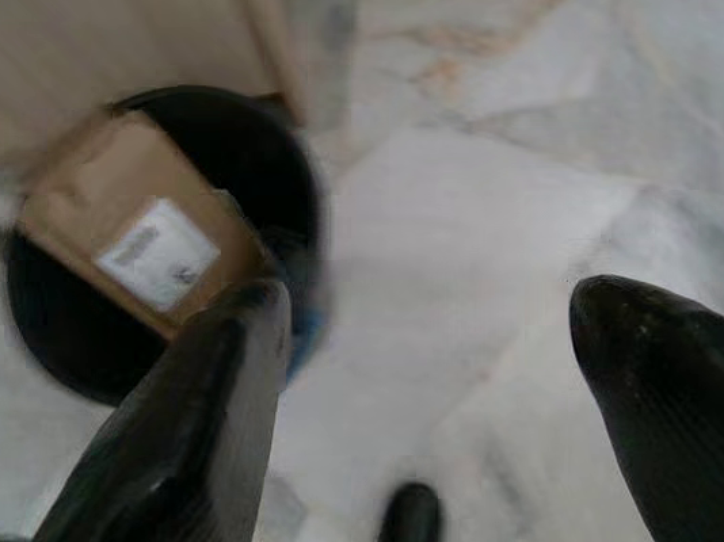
What is the Euclidean distance between point [682, 399] and point [437, 109] in mm?
The estimated distance from point [437, 109] to point [682, 399] is 764 mm.
From the viewpoint of this shot, is point [437, 109] under 480 mm away? Answer yes or no.
No
Which one is farther, camera-wise: point [30, 285] or point [415, 438]?
Of point [30, 285] and point [415, 438], the one with the larger depth is point [415, 438].
Depth estimate for point [73, 149], please. Give it in mm.
The camera sees point [73, 149] at a depth of 489 mm.
I want to know how far point [415, 438] is from point [30, 285]. Give it in mm.
The actual distance between point [415, 438] and point [30, 285] is close to 453 mm.
Point [694, 37] is how far from the camera in mm?
The z-distance from the camera to point [694, 37] is 800 mm.
